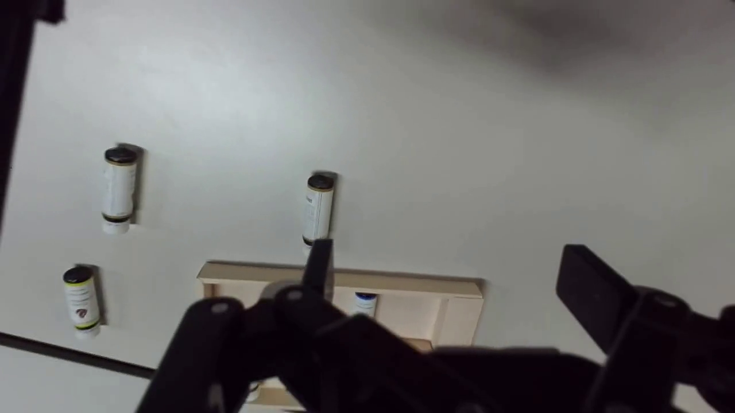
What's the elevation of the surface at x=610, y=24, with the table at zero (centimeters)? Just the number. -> 0.0
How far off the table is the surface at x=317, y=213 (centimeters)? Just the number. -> 2.0
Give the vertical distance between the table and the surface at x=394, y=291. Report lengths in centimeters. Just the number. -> 1.5
